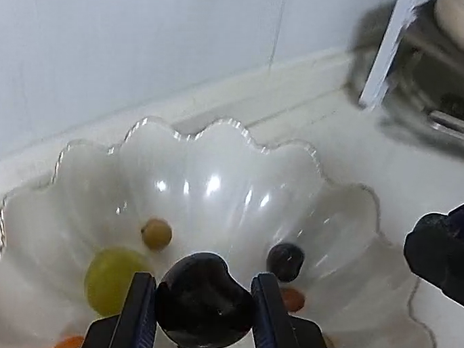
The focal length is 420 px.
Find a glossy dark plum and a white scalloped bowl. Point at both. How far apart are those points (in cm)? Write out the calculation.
Glossy dark plum: pixel (202, 307), depth ≈ 11.0 cm
White scalloped bowl: pixel (232, 197), depth ≈ 32.9 cm
Difference across the image ≈ 3.1 cm
Depth difference = 32.9 − 11.0 = 21.9 cm
Straight-line distance = √(difference across the image² + depth difference²) = √(3.1² + 21.9²) = 22.1 cm
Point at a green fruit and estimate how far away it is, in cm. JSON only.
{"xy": [108, 279], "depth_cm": 24.7}
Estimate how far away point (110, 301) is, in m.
0.248
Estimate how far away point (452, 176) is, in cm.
42.2
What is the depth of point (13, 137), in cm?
28.6
